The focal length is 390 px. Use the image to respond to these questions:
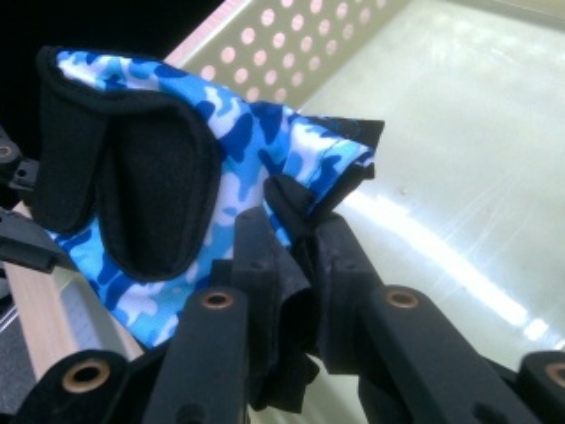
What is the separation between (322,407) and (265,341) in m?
0.127

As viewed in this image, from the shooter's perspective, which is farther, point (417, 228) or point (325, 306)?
point (417, 228)

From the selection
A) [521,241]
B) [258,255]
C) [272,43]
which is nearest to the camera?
[258,255]

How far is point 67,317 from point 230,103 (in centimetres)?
23.5

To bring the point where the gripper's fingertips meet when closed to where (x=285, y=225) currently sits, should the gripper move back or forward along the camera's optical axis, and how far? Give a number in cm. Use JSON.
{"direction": "back", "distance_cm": 2.2}

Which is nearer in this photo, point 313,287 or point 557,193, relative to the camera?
point 313,287

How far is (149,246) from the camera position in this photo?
0.098 meters

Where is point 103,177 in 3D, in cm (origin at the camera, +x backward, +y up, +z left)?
(-9.6, 0.9, 4.7)

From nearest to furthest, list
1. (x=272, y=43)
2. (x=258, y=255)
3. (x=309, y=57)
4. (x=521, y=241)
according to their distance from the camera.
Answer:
(x=258, y=255), (x=521, y=241), (x=272, y=43), (x=309, y=57)

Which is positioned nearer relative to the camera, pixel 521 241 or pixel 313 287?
pixel 313 287

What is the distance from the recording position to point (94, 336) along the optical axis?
0.241 metres

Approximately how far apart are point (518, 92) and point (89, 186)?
0.719 feet

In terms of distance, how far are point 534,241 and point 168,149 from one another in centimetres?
16.8

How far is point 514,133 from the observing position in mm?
206

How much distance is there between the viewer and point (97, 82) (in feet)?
0.296

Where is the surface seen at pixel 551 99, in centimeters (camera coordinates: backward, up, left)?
(-20.7, 5.7, -13.7)

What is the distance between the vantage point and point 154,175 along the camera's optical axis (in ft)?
0.313

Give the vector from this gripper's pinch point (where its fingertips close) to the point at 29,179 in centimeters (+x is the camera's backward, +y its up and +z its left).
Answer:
(-1.3, 1.8, 8.7)

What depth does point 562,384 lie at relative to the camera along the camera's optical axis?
56 millimetres

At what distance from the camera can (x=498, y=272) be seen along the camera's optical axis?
0.180m

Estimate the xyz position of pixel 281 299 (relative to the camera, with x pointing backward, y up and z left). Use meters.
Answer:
(-0.079, -0.018, 0.000)

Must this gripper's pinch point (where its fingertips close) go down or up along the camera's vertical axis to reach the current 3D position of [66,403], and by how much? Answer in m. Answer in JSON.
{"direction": "down", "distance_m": 0.019}

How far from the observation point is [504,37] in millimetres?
232

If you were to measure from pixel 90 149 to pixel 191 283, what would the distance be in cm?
4.2

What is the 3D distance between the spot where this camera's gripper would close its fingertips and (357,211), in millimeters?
113

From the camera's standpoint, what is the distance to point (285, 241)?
91mm

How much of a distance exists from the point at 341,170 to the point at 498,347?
0.429ft
